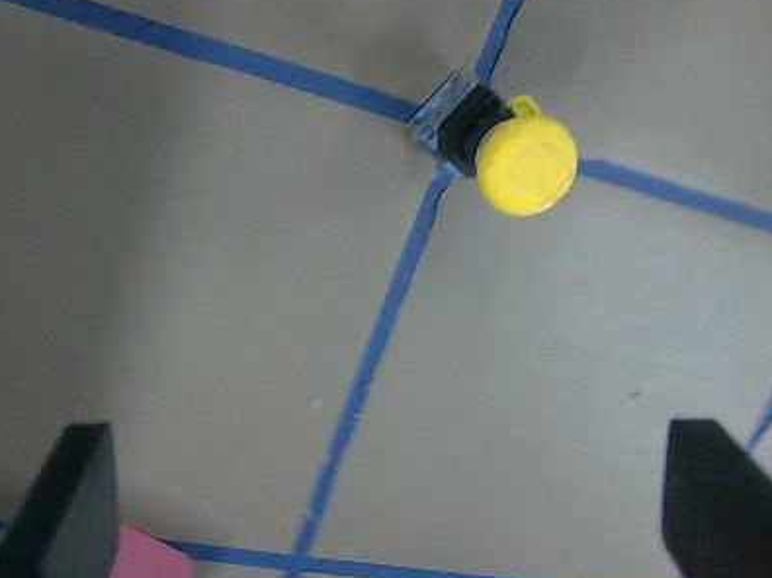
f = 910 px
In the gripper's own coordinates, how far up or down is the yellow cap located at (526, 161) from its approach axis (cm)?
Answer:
Go 2.4 cm up.
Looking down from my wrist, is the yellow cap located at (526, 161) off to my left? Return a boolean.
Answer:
False
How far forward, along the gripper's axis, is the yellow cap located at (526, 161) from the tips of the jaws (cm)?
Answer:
The yellow cap located at (526, 161): 17.4 cm.
